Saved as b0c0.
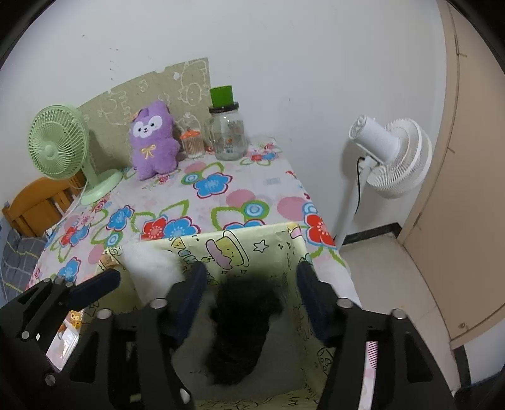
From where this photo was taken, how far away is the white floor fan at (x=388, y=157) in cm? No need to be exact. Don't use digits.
forty-seven centimetres
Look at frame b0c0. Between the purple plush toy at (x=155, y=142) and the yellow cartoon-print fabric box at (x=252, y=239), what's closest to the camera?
the yellow cartoon-print fabric box
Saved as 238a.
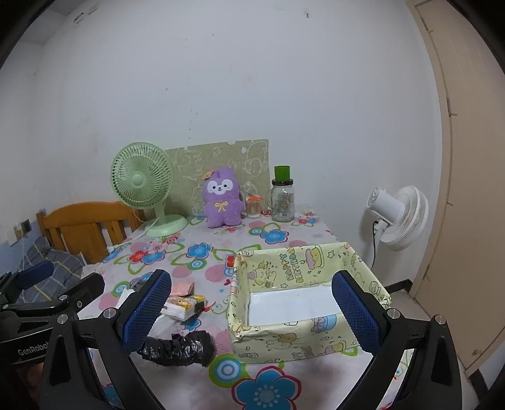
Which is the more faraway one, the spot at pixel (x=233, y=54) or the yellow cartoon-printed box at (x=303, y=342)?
the spot at pixel (x=233, y=54)
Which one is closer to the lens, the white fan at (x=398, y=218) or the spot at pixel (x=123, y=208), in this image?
the white fan at (x=398, y=218)
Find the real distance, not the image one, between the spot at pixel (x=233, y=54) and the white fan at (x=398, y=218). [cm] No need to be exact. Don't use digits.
ninety-three centimetres
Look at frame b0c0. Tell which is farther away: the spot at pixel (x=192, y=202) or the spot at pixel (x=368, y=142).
the spot at pixel (x=368, y=142)
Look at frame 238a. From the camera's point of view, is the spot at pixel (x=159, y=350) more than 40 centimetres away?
no
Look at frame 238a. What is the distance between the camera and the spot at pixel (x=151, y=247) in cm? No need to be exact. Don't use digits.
fifty-five centimetres
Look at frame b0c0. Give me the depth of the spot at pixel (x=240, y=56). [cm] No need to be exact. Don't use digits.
forty-one centimetres
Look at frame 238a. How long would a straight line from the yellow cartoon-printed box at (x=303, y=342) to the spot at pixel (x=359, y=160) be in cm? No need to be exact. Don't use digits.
eighty centimetres
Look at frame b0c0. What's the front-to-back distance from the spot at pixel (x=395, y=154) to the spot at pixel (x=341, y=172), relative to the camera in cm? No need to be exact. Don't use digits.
twenty-eight centimetres
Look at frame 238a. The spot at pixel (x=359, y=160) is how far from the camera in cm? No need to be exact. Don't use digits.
seventy-four centimetres
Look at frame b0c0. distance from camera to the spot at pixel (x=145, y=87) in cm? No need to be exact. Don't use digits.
forty-two centimetres
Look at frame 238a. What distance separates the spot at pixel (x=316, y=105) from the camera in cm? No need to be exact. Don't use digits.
sixty-six centimetres
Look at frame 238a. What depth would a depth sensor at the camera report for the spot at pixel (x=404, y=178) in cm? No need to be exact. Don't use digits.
seventy-seven centimetres
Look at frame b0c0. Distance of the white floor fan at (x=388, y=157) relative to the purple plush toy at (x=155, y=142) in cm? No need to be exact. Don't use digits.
sixty-seven centimetres
